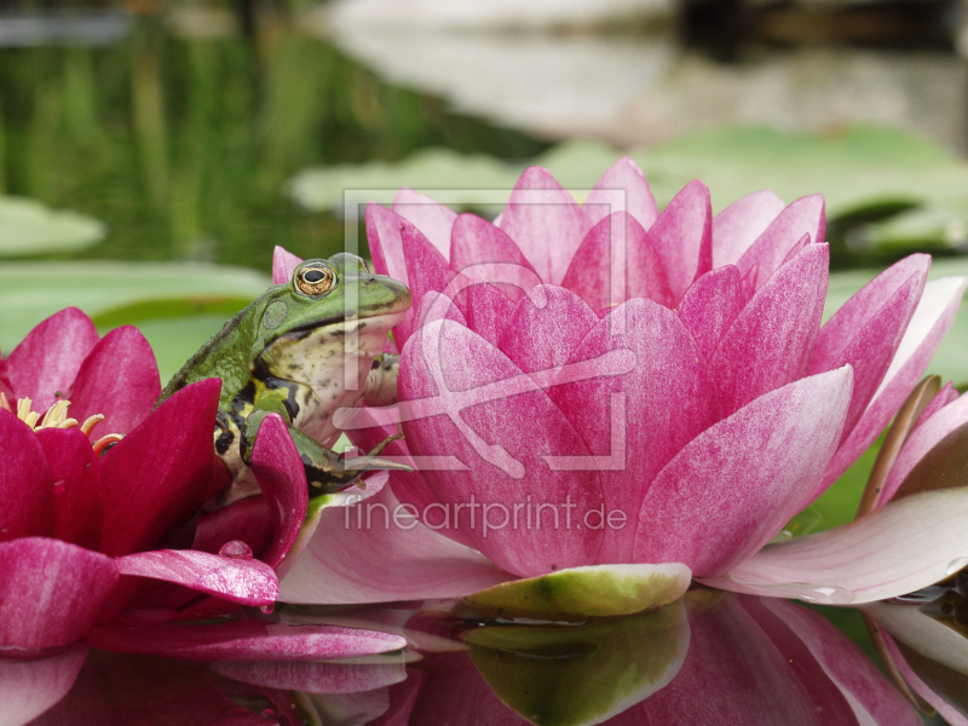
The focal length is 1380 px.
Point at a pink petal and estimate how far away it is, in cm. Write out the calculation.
Position in the image: (246, 641)
Endpoints: (88, 639), (405, 644)
Apparent size = sqrt((405 - 88)**2 + (644 - 639)**2) = 317 px
True size ~ 5.0 cm
Distance = focal length * true size / apparent size = 1380 * 5.0 / 317 = 21.8 cm
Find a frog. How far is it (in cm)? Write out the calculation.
Position in the image: (304, 369)
Endpoints: (207, 507), (372, 272)
Apparent size = sqrt((372 - 207)**2 + (507 - 272)**2) = 287 px
True size ~ 5.1 cm
Distance = focal length * true size / apparent size = 1380 * 5.1 / 287 = 24.5 cm
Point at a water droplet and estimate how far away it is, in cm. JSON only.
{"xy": [828, 595], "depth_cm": 22.7}
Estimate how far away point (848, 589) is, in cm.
22.9
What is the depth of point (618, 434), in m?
0.218
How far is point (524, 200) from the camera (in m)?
0.264
